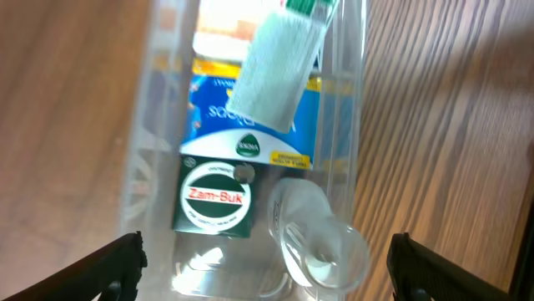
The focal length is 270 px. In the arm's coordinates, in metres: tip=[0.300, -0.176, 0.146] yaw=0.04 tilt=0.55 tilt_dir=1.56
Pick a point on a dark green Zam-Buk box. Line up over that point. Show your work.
Dark green Zam-Buk box: at (218, 181)
Going straight down, the gripper lands at: (261, 202)
Error right in the picture ≈ -0.038 m
Error up in the picture ≈ 0.021 m
Picture right, in the arm's axes = (cos(yaw), sin(yaw)) = (cos(0.04), sin(0.04)) = (0.999, 0.040)
Picture up, in the arm's axes = (-sin(yaw), cos(yaw)) = (-0.040, 0.999)
Move = error right × picture right + error up × picture up = -0.038 × (0.999, 0.040) + 0.021 × (-0.040, 0.999) = (-0.039, 0.019) m
Goal = tip + move = (0.300, -0.176) + (-0.039, 0.019) = (0.261, -0.157) m
Distance to move = √((-0.039)² + 0.019²) = 0.043 m
Lined up already (within 0.02 m)? 0.043 ≥ 0.02, so no
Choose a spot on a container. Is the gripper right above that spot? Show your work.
Container: at (221, 267)
Going straight down, the gripper lands at: (261, 202)
Error right in the picture ≈ -0.036 m
Error up in the picture ≈ -0.062 m
Picture right, in the arm's axes = (cos(yaw), sin(yaw)) = (cos(0.04), sin(0.04)) = (0.999, 0.040)
Picture up, in the arm's axes = (-sin(yaw), cos(yaw)) = (-0.040, 0.999)
Move = error right × picture right + error up × picture up = -0.036 × (0.999, 0.040) + (-0.062) × (-0.040, 0.999) = (-0.033, -0.063) m
Goal = tip + move = (0.300, -0.176) + (-0.033, -0.063) = (0.267, -0.239) m
Distance to move = √((-0.033)² + (-0.063)²) = 0.071 m
Lined up (within 0.02 m)? 0.071 ≥ 0.02, so no
